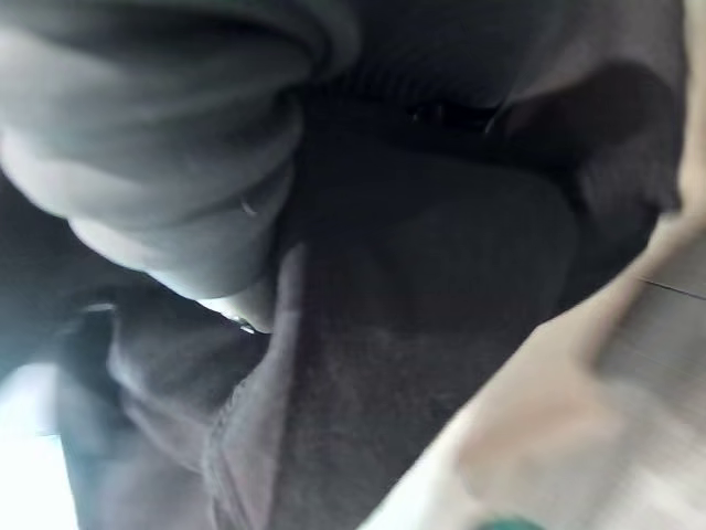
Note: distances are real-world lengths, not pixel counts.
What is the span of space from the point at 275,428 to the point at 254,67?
0.088 metres

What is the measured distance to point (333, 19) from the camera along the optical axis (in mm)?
71

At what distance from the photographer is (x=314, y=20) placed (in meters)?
0.066

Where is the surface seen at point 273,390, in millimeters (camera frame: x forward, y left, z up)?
(93, 20, -31)

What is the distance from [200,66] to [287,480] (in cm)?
10.1

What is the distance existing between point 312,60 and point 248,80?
20mm

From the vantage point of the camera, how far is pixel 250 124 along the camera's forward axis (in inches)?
2.87

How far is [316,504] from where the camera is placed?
97 millimetres

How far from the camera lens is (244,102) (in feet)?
0.224

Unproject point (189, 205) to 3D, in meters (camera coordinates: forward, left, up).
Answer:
(0.074, 0.035, 0.016)

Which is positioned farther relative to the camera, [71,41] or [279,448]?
[279,448]

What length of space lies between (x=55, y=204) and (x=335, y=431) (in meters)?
0.091

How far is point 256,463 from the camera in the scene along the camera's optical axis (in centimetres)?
9.6

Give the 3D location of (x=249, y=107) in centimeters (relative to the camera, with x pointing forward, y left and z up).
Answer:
(7.0, 2.0, 3.6)

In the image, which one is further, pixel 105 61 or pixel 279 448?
pixel 279 448

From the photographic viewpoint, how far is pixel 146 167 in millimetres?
65

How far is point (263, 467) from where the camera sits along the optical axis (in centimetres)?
9.5

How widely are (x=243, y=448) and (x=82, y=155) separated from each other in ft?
0.275

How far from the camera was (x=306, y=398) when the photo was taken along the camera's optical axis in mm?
94

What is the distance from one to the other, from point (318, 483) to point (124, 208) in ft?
0.291
